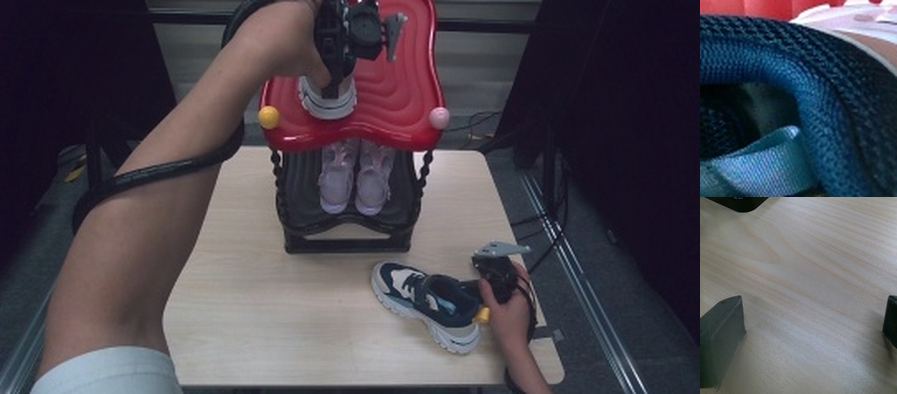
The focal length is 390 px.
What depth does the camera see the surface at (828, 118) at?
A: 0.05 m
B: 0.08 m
B
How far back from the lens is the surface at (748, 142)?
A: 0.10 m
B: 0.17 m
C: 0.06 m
A
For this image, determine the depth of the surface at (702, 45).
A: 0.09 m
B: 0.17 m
A
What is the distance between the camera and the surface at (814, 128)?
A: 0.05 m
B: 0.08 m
B
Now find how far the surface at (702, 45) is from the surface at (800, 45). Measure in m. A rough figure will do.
0.02 m
